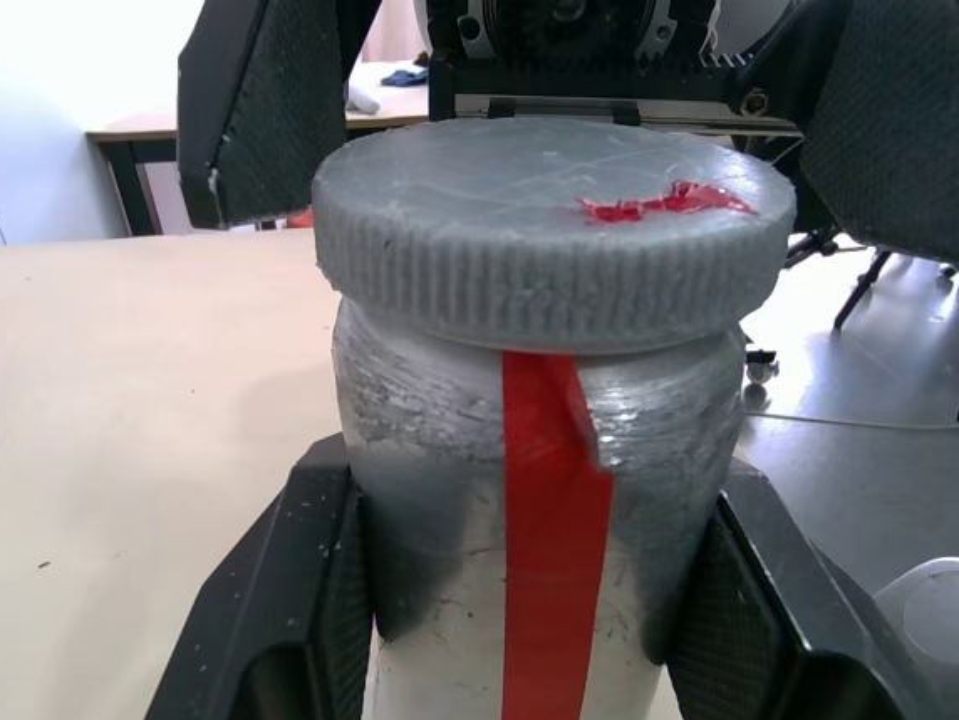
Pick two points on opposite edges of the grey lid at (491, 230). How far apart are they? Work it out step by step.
Actual span ≈ 4.3 cm
Opposite edges: (315, 223), (784, 244)
Span in the image = √((784 − 315)² + (244 − 223)²) = 469 px
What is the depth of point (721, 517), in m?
0.071
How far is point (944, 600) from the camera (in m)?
0.354
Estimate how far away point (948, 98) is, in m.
0.069
